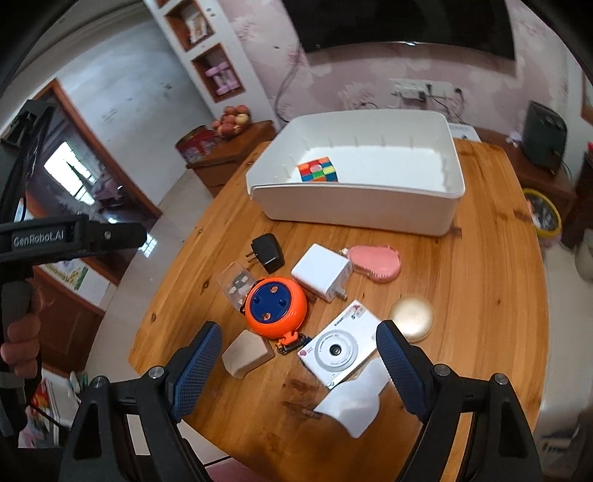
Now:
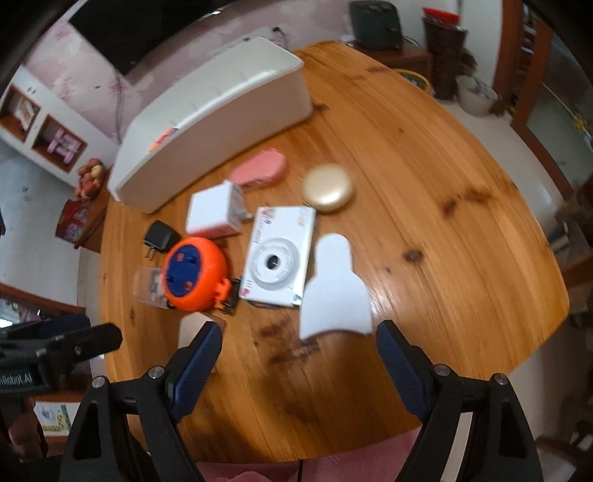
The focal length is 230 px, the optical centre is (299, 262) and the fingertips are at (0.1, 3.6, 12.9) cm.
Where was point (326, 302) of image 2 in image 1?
[346, 401]
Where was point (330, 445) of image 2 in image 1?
[275, 471]
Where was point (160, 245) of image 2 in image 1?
[263, 260]
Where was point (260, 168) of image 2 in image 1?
[376, 261]
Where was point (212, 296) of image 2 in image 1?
[279, 336]
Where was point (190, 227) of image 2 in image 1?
[295, 271]
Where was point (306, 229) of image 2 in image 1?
[372, 344]
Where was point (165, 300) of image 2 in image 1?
[241, 303]
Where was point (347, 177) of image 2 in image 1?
[429, 323]
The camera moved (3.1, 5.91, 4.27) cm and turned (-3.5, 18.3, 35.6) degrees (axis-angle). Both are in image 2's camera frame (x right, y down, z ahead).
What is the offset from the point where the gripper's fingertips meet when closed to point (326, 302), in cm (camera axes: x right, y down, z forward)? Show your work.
Match in image 1: (346, 401)
Lens distortion: too large to triangulate
Estimated depth ≈ 16.6 cm
Right of the camera = (x − centre x) × depth ÷ focal length = (326 − 299) × 16.6 ÷ 230 = 1.9 cm
Down from the camera = (y − centre y) × depth ÷ focal length = (302 − 262) × 16.6 ÷ 230 = 2.9 cm
Offset = (right, down, depth) − fingertips = (1.9, 2.9, 16.6) − (0.1, 3.6, 12.9) = (1.8, -0.7, 3.7) cm
Between the fingers? no
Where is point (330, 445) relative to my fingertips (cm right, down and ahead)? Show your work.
Match in image 1: (275, 471)
Lens distortion: too large to triangulate
Estimated depth ≈ 14.9 cm
Right of the camera ≈ 2.7 cm
Down from the camera ≈ 15.7 cm
Offset = (right, down, depth) − fingertips = (2.7, 15.7, 14.9) − (0.1, 3.6, 12.9) = (2.6, 12.1, 2.0) cm
Between the fingers? no
